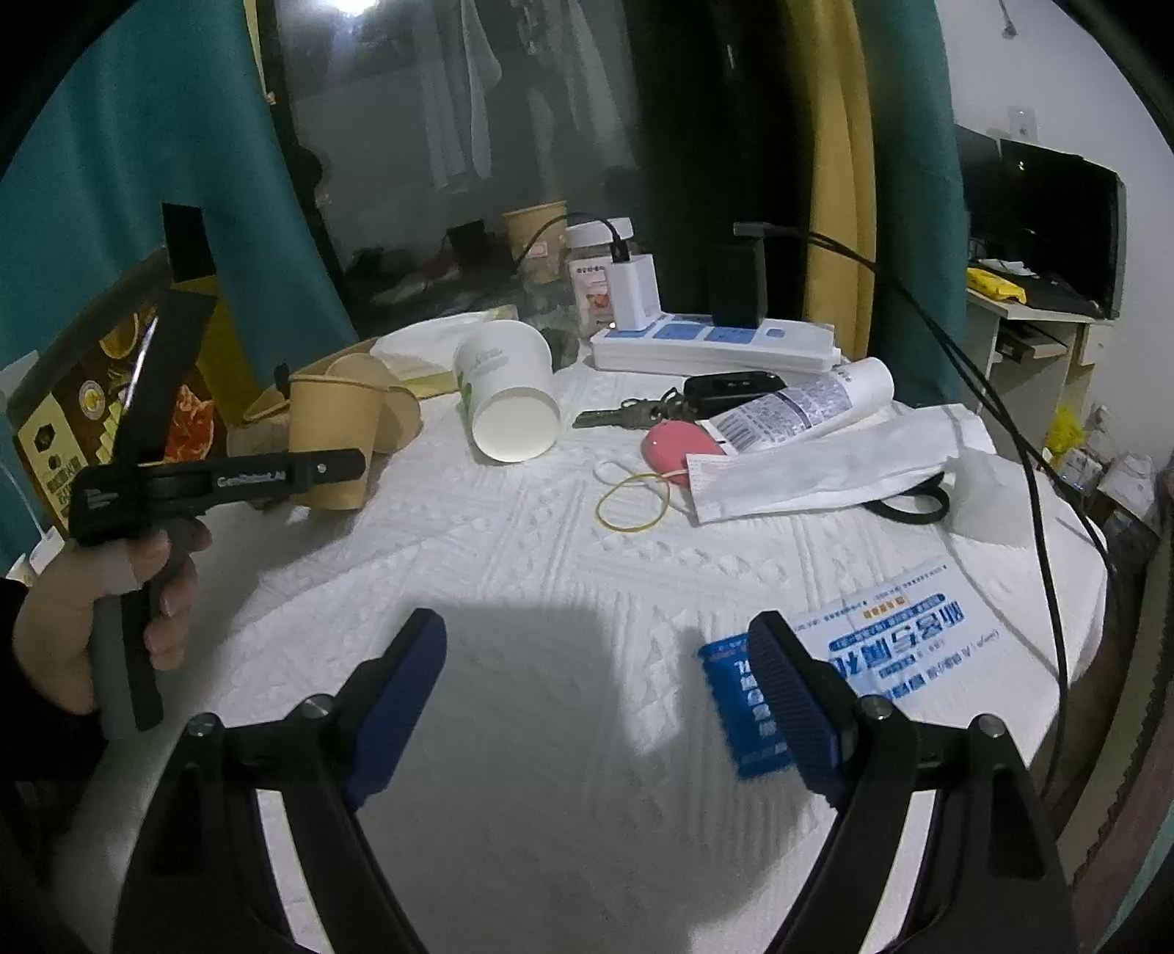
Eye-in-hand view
Determine the distance from the white cup @ (x=503, y=362) to the plain brown paper cup @ (x=332, y=412). Report lengths in mm. No need to be exact.
111 mm
What would you say the width of the white cup @ (x=503, y=362) is? Report lengths in mm. No need to be exact.
56 mm
